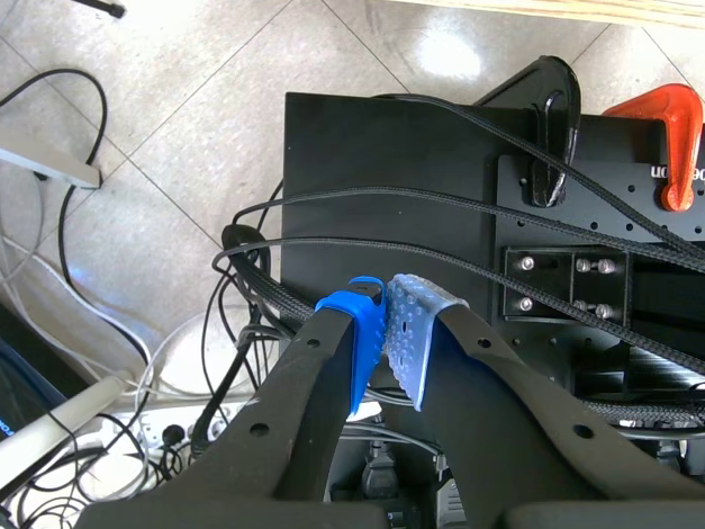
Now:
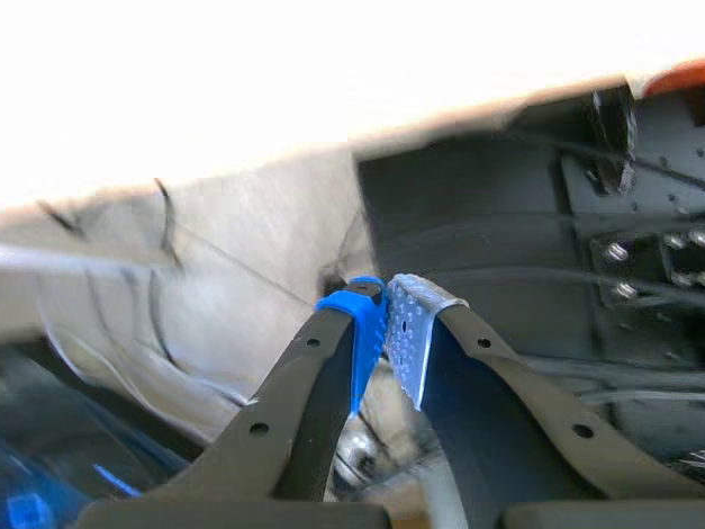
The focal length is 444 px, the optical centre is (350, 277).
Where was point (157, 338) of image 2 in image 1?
[61, 257]
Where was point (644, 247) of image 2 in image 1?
[556, 266]
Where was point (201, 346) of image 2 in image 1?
[108, 276]
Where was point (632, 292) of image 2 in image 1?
[532, 309]
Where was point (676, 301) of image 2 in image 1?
[571, 327]
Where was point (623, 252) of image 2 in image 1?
[535, 267]
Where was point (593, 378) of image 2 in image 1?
hidden
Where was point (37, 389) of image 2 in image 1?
out of view
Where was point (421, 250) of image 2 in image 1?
[332, 214]
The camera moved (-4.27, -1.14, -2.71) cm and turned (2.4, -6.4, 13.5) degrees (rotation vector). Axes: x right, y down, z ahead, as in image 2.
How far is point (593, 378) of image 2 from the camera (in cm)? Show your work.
In image 1: hidden, so can't triangulate
Estimated depth ≈ 31.8 cm
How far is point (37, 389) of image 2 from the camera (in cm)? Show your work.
In image 1: out of view, so can't triangulate
Estimated depth ≈ 77.0 cm
